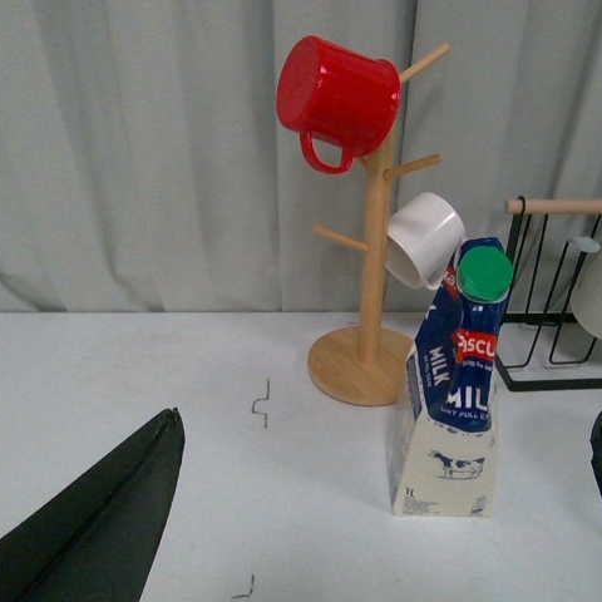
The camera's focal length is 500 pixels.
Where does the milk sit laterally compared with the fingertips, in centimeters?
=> right 6.1 cm
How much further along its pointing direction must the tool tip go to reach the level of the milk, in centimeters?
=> 15.5 cm
